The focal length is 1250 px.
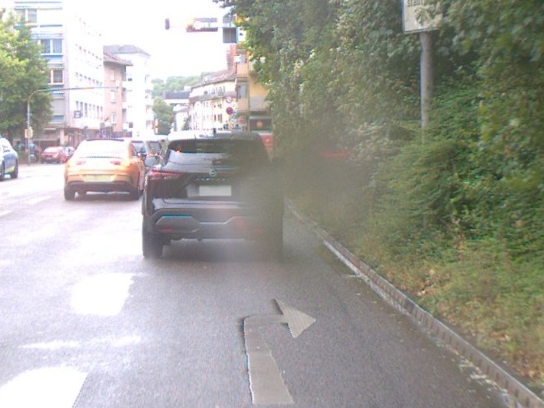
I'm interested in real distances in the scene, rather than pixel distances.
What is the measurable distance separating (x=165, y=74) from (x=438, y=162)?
422 cm

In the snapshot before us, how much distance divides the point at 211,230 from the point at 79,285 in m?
2.47

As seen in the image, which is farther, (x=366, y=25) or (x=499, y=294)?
(x=366, y=25)

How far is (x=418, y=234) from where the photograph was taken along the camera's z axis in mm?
12624

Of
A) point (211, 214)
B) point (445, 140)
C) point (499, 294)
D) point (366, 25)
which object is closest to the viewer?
point (499, 294)

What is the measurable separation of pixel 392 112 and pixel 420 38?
1645mm

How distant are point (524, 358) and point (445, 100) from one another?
521 centimetres

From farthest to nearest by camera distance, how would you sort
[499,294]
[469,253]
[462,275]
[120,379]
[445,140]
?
[445,140] > [469,253] > [462,275] > [499,294] > [120,379]

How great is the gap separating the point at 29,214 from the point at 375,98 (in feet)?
35.9

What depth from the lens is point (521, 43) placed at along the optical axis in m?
8.01

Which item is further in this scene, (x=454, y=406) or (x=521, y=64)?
(x=521, y=64)

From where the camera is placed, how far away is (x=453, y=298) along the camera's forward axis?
10439mm

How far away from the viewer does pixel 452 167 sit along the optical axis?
1239cm

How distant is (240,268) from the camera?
15147mm

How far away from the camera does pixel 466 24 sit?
29.0ft

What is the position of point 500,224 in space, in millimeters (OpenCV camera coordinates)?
(1822, 154, 10066)

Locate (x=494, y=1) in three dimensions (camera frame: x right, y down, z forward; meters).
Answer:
(1.34, -1.16, 7.51)

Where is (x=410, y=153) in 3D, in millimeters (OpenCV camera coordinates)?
(1397, -484, 12670)

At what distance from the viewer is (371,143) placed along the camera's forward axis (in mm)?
15336

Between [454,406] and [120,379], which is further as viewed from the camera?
[120,379]

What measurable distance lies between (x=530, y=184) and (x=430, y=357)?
1.39 meters

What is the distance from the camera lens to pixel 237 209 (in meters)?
15.2

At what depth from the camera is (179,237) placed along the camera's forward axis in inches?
605
